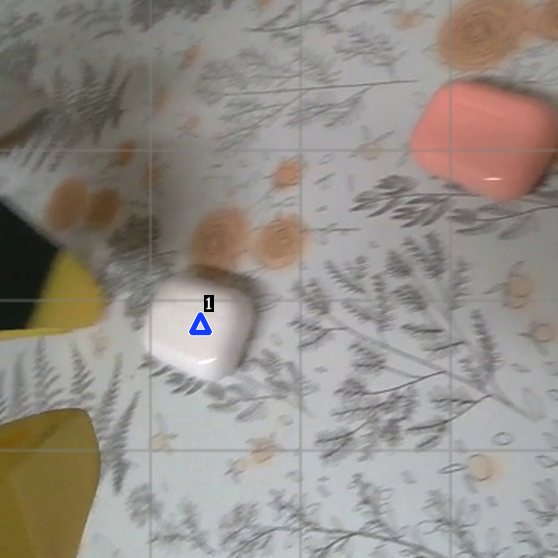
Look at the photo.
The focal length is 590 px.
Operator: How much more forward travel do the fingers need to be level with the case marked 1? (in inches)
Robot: 6.2
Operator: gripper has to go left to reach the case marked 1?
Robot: Yes
